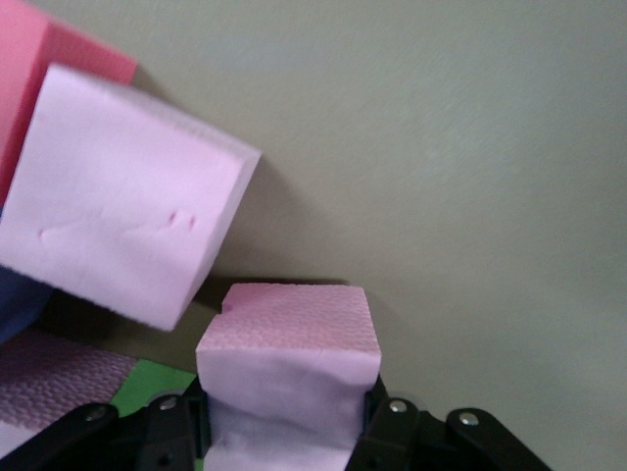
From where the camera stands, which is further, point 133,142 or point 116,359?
point 116,359

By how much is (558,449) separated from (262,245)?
8.13 inches

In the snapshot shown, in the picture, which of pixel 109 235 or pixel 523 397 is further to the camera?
pixel 523 397

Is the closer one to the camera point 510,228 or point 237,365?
point 237,365

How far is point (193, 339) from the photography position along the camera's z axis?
0.19 metres

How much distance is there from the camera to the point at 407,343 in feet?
0.64

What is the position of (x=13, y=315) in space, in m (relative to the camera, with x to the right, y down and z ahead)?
(-0.124, 0.031, 0.154)

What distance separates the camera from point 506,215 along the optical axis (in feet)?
0.60

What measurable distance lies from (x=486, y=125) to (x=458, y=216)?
4.3 cm

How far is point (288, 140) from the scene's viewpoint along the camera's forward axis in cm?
16.9

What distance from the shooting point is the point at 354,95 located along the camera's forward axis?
0.17 meters

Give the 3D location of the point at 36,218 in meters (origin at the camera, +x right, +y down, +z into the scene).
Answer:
(-0.084, -0.006, 0.113)

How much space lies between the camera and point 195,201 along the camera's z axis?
0.12 metres

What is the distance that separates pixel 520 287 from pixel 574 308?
0.03m

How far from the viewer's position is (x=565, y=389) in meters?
0.21

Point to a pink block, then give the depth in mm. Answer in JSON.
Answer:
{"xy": [289, 368], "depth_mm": 120}

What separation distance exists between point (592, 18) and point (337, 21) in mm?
110

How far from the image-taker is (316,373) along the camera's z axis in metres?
0.12
